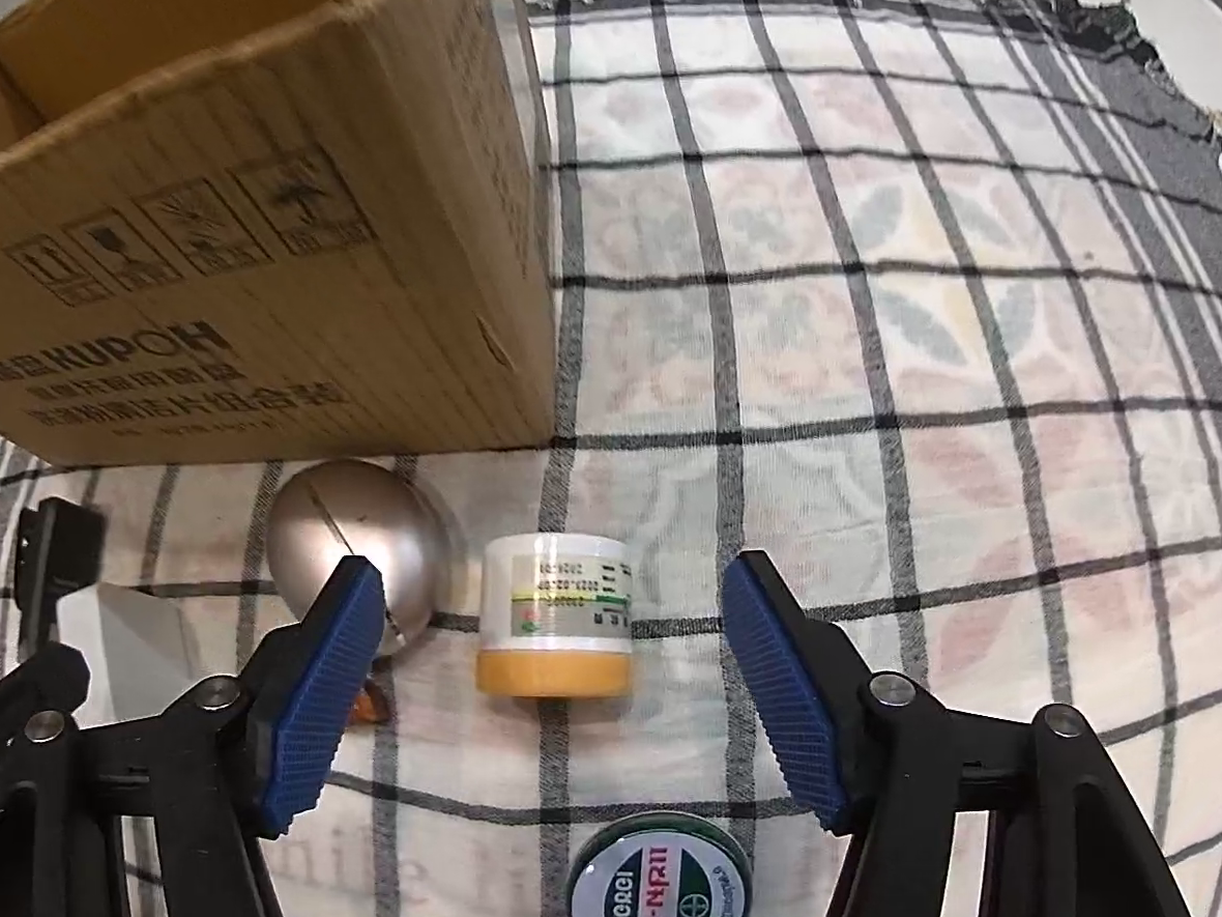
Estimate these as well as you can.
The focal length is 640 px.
<question>In this image, is the small jar narrower than 2 cm?
(A) No (B) Yes</question>
<answer>A</answer>
<question>Which one is closer up, the small jar or the cardboard box?
(A) the small jar (B) the cardboard box</question>
<answer>B</answer>
